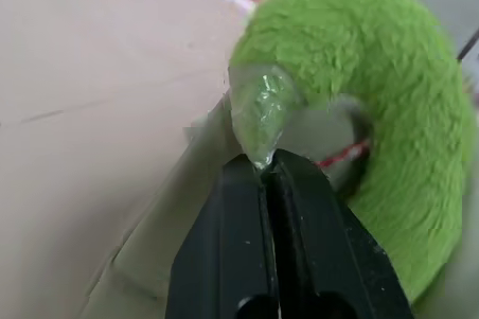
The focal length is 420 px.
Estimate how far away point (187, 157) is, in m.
0.113
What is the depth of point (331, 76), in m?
0.092
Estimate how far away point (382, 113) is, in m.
0.098
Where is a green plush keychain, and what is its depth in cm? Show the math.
Position in the image: (336, 33)
Endpoints: (256, 11), (462, 193)
Span in pixels = sqrt((462 - 256)**2 + (193 - 11)**2) = 275 px
Physical span ~ 6.4 cm
Depth = focal length * physical span / span in pixels = 420 * 6.4 / 275 = 9.8 cm
